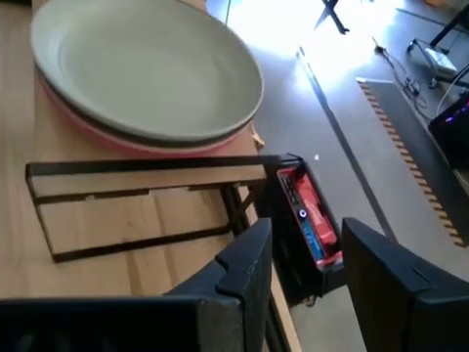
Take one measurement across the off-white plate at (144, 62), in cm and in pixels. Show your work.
Real size ≈ 19.0 cm
Edges: (41, 70), (259, 70)
Size in the image = 259 − 41 = 218 px
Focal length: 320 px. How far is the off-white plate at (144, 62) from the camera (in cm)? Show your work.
Distance from the camera = focal length × real size ÷ size in the image = 320 × 19.0 ÷ 218 = 27.9 cm
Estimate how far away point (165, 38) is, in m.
0.328
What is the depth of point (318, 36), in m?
2.731
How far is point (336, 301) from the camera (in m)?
1.467
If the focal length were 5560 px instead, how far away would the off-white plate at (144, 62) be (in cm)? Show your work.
Distance from the camera = focal length × real size ÷ size in the image = 5560 × 19.0 ÷ 218 = 484.6 cm
